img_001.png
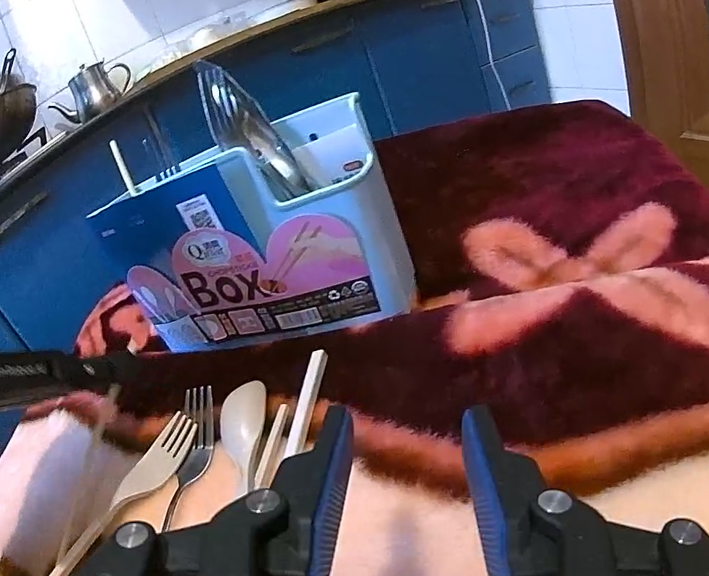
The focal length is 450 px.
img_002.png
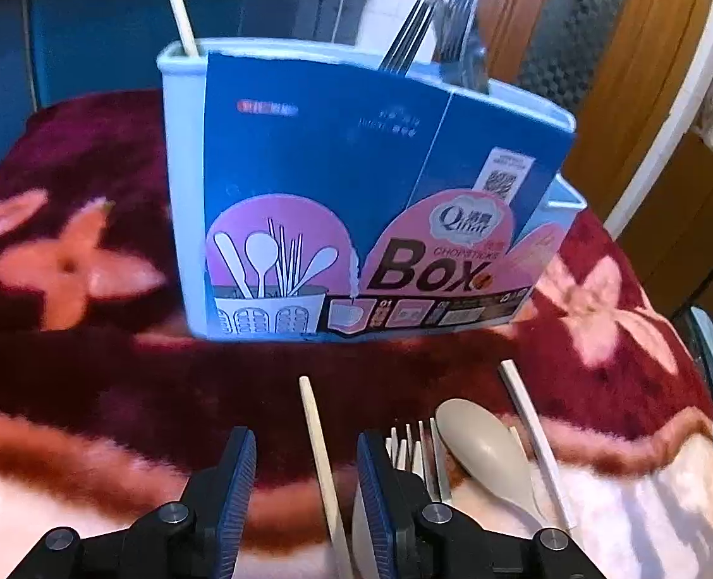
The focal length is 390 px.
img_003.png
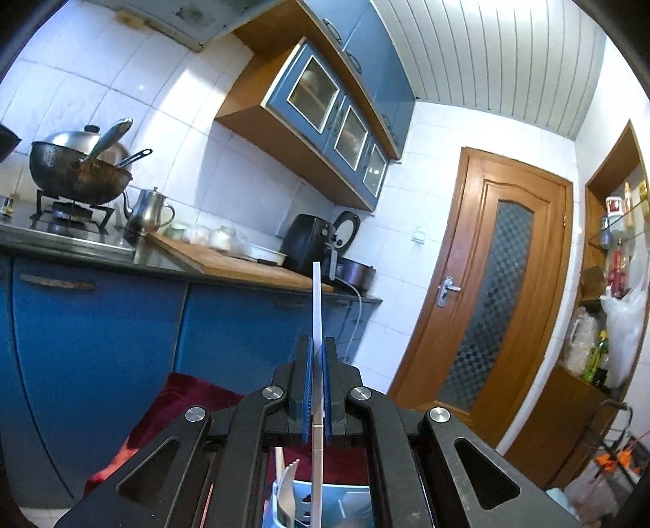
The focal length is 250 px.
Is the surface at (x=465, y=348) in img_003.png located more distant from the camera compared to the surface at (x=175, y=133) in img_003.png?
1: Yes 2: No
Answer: 1
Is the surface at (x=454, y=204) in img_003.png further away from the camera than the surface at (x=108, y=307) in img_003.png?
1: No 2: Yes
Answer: 2
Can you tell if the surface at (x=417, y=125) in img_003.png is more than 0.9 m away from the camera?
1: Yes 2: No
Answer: 1
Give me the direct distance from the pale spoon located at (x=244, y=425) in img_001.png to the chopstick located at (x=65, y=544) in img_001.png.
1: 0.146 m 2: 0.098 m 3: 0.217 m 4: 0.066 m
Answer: 1
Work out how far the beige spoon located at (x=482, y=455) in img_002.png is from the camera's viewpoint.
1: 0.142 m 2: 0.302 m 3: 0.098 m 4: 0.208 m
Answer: 1
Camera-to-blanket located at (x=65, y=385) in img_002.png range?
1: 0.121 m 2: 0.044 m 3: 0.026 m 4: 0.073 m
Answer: 1
